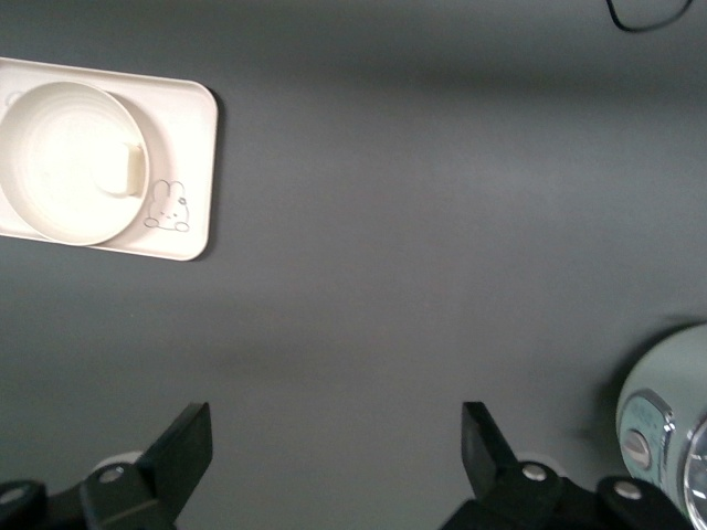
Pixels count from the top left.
I wonder if the point at 414,487 is further away from the camera than the point at 682,374. Return JSON. Answer: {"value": true}
Where along the depth axis is the point at 547,123, counting from the camera? In centimeters, please. Return JSON. Answer: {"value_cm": 50.7}
How much distance separates the camera from the point at 376,491? In centimeters, please. Return JSON. Answer: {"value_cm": 59.6}
Identify whichever of the point at 78,446 and the point at 549,211 lies farther from the camera. Return JSON. Answer: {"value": "point at 78,446"}
So how far away from us is the point at 275,134 in this picture? In centimeters, please. Return JSON. Answer: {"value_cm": 52.7}
